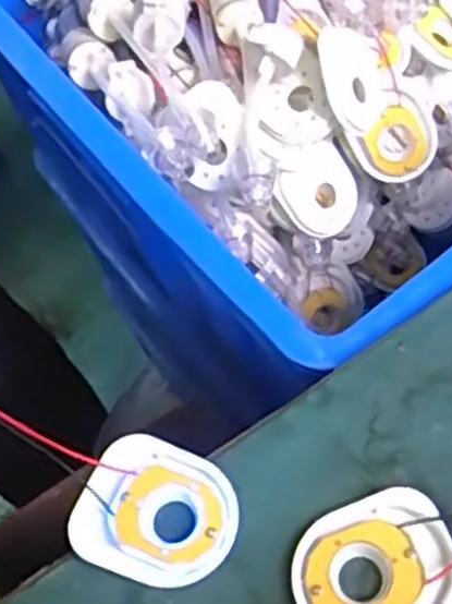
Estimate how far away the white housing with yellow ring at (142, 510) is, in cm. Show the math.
Endpoints: (86, 483), (231, 548)
True size ≈ 5.8 cm
Size in the image = √((231 - 86)² + (548 - 483)²) = 159 px
Focal length ≈ 810 px
Depth = focal length · true size / size in the image = 810 · 5.8 / 159 = 29.5 cm
